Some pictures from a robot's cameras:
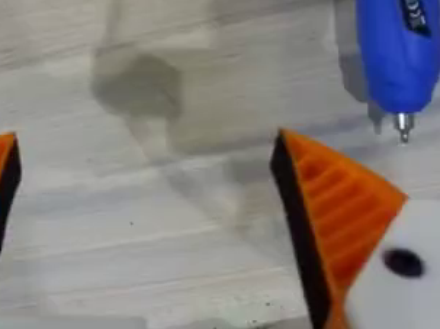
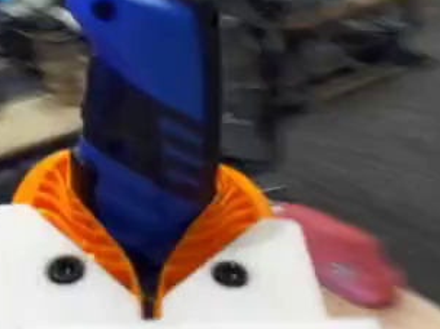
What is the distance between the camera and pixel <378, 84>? 4152 mm
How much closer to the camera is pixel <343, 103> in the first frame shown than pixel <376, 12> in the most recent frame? 4114 mm
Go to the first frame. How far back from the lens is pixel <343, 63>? 369 mm
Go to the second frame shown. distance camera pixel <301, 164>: 3134 mm
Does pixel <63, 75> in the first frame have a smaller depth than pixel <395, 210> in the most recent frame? yes
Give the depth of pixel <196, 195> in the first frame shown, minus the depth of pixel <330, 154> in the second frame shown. -2807 mm
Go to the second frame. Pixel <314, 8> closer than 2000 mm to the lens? no
